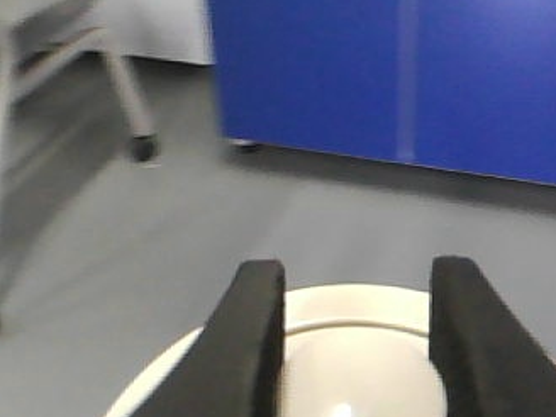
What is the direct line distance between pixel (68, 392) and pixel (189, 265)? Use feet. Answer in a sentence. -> The segment joining pixel (68, 392) and pixel (189, 265) has a length of 1.0 ft.
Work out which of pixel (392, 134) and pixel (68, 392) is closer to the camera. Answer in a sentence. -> Between pixel (392, 134) and pixel (68, 392), the one that comes first in depth is pixel (68, 392).
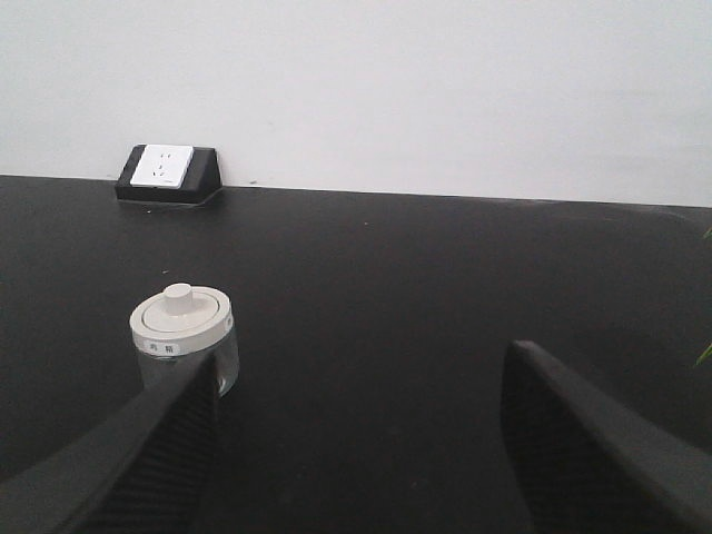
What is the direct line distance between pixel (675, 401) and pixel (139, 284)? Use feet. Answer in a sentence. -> The segment joining pixel (675, 401) and pixel (139, 284) has a length of 1.9 ft.
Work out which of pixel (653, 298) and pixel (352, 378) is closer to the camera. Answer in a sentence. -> Between pixel (653, 298) and pixel (352, 378), the one that comes first in depth is pixel (352, 378).
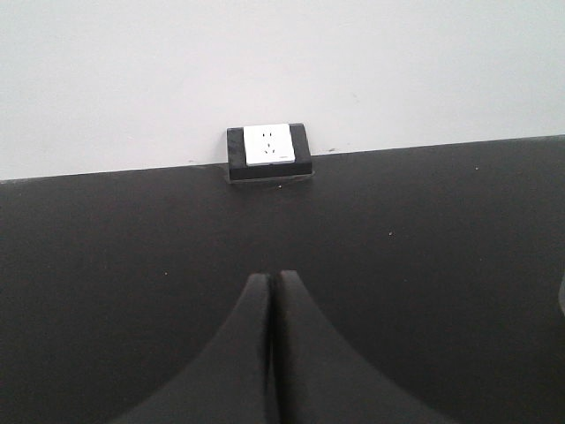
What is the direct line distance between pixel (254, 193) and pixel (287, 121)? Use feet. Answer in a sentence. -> The segment joining pixel (254, 193) and pixel (287, 121) has a length of 0.6 ft.
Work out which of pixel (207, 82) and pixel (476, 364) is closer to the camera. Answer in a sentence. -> Between pixel (207, 82) and pixel (476, 364), the one that comes first in depth is pixel (476, 364).
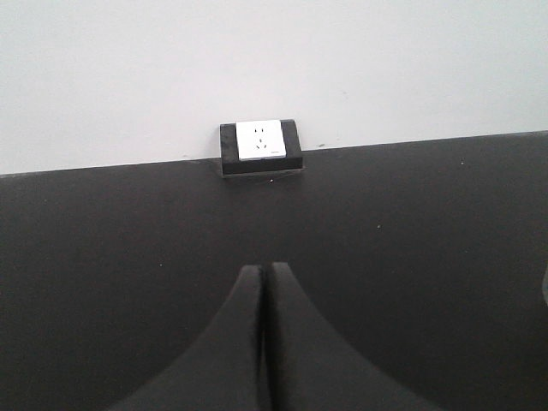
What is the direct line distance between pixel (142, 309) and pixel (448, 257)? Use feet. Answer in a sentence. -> The segment joining pixel (142, 309) and pixel (448, 257) has a length of 1.2 ft.
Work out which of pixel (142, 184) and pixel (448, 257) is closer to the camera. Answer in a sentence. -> Between pixel (142, 184) and pixel (448, 257), the one that comes first in depth is pixel (448, 257).
